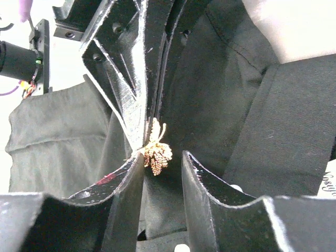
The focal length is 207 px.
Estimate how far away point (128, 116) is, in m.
0.145
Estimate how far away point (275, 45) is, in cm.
15.5
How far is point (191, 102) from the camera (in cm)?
18.1
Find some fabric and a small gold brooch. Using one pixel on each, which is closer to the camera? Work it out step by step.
Fabric: at (210, 94), depth ~ 17.3 cm
Small gold brooch: at (158, 152), depth ~ 15.0 cm
Comparison: 15.0 < 17.3
Closer to the camera: small gold brooch
